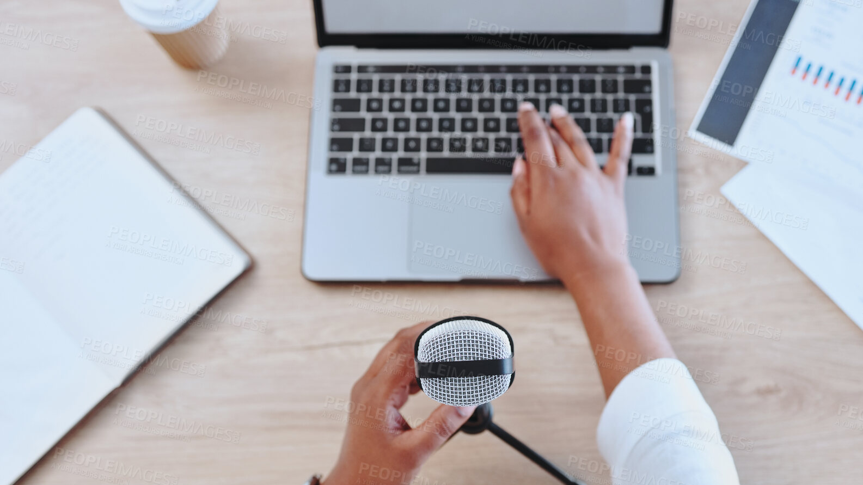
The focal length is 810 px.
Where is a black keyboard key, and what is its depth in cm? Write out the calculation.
Position in the image: (469, 164)
Opposite edges: (425, 165), (513, 164)
Size in pixels = sqrt((513 - 425)^2 + (165 - 164)^2) = 88 px
Real size ≈ 7.4 cm
Distance from the camera = focal length * real size / size in pixels = 810 * 7.4 / 88 = 68.1 cm
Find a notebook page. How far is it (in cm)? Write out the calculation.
Position in the image: (106, 243)
Opposite edges: (20, 159), (185, 320)
Size in pixels = sqrt((185 - 20)^2 + (320 - 159)^2) = 231 px
Real size ≈ 18.6 cm
Distance from the camera = focal length * real size / size in pixels = 810 * 18.6 / 231 = 65.2 cm
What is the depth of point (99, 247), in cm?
65.3
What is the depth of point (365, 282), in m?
0.667
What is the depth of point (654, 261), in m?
0.667
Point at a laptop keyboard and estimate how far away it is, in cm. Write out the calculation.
Position in the image: (476, 113)
Opposite edges: (330, 122), (649, 103)
Size in pixels = sqrt((649 - 330)^2 + (122 - 103)^2) = 320 px
Real size ≈ 27.1 cm
Distance from the camera = focal length * real size / size in pixels = 810 * 27.1 / 320 = 68.6 cm
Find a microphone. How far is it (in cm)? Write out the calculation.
Position in the image: (465, 361)
Opposite edges: (415, 361), (512, 360)
Size in pixels = sqrt((512 - 415)^2 + (361 - 360)^2) = 97 px
Real size ≈ 5.5 cm
Distance from the camera = focal length * real size / size in pixels = 810 * 5.5 / 97 = 45.9 cm
